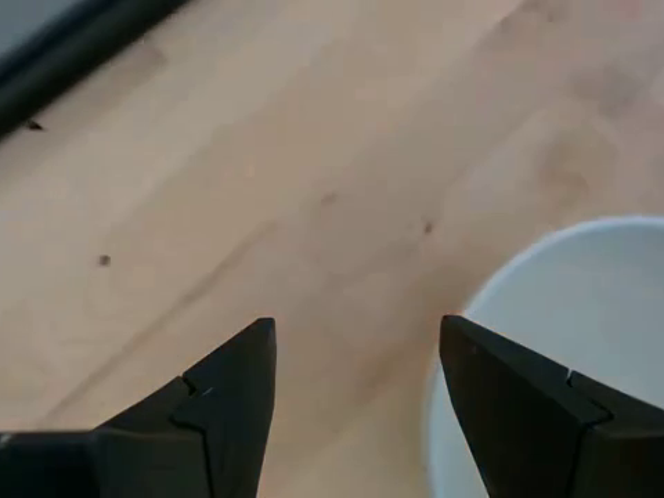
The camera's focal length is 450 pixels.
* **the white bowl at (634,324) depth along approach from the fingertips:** 74 millimeters
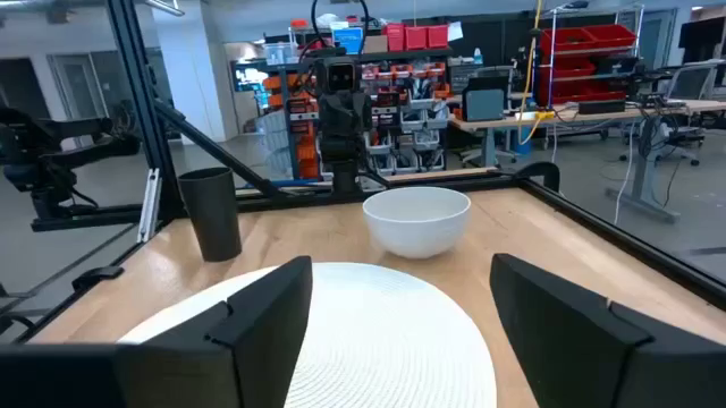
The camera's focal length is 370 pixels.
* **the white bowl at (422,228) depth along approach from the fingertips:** 314 millimeters
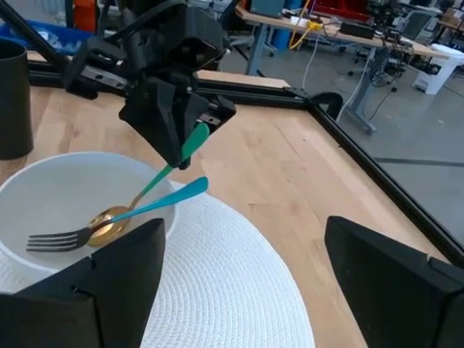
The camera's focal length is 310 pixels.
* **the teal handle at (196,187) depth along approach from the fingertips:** 163 millimeters
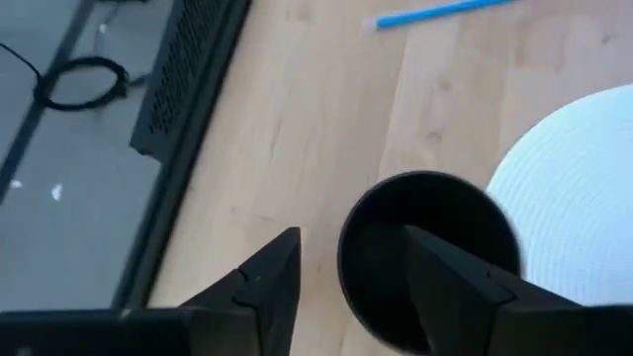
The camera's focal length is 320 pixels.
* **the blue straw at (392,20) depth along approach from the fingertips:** 235 millimeters
